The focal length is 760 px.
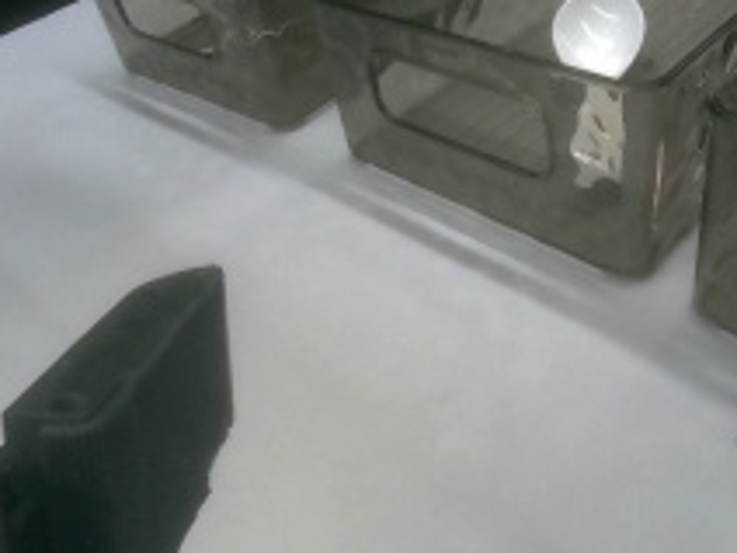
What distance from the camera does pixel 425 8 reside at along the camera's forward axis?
338mm

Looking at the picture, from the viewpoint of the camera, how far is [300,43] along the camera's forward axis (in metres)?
0.348

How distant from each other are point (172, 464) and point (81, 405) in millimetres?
14

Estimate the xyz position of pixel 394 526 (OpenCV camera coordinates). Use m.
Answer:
(0.007, 0.067, 0.205)

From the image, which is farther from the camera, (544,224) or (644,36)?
(644,36)

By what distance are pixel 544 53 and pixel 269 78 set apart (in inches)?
5.40

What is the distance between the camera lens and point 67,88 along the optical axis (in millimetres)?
446

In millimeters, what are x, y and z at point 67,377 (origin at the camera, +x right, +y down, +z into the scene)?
(-28, 9, 72)

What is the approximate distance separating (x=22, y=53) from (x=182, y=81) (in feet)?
0.506

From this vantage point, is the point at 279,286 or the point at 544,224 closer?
the point at 544,224

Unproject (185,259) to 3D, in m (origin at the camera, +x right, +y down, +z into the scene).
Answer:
(-0.072, -0.007, 0.309)

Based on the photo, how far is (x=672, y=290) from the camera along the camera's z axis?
24.6 cm

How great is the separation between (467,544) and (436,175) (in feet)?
0.487

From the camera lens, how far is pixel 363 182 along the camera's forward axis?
325 millimetres

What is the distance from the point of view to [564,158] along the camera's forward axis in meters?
0.237

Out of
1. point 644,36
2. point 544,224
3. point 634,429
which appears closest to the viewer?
point 634,429

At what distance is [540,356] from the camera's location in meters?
0.238

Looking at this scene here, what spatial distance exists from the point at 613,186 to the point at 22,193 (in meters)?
0.278

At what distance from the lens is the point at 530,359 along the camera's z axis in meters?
0.237

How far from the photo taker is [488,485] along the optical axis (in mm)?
209

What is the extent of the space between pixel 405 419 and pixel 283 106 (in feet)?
0.605

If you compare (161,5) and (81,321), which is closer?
(81,321)

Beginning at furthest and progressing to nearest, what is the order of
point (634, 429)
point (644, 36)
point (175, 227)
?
point (644, 36) → point (175, 227) → point (634, 429)
